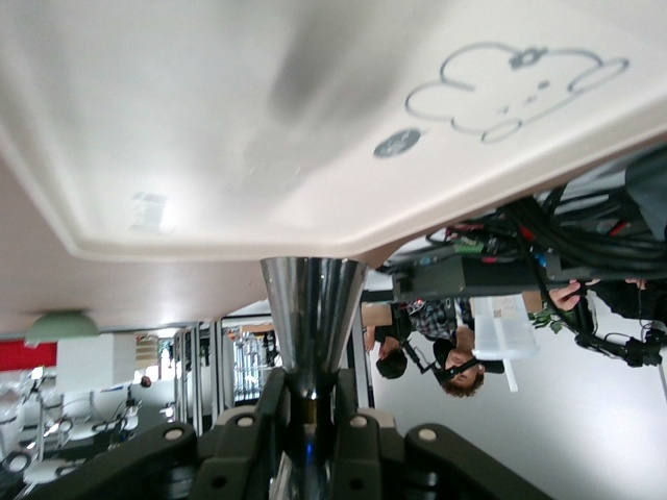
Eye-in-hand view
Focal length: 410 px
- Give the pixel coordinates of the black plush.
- I can't spot any black plush.
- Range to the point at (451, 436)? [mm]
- Close to 110 mm.
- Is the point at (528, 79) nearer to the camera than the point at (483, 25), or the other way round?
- The point at (483, 25) is in front.
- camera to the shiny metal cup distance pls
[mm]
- Estimated at 130 mm.
